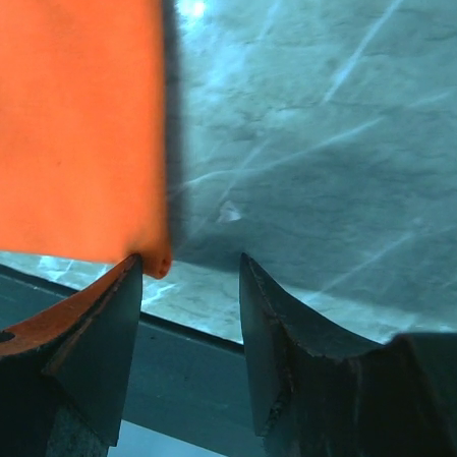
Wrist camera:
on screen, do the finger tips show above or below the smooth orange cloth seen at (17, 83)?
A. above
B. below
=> B.
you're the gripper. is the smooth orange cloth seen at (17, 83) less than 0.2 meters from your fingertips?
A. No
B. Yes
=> B.
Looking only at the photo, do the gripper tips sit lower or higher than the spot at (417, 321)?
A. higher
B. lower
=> A.
